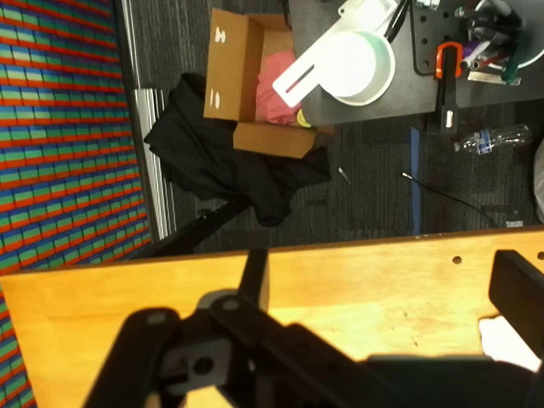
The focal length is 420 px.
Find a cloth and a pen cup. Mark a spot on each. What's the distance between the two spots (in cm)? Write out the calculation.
Cloth: at (219, 171), depth: about 132.0 cm
Pen cup: at (539, 17), depth: about 41.4 cm
Gap across the image: about 50.7 cm
Depth gap = 132.0 - 41.4 = 90.6 cm
Straight-line distance = sqrt(gap across the image^2 + depth gap^2) = sqrt(50.7^2 + 90.6^2) = 103.8 cm
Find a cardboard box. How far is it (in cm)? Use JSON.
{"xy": [252, 35], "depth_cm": 116.5}
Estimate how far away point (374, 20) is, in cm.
49.8
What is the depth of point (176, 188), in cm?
146.1
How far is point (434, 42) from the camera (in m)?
0.493
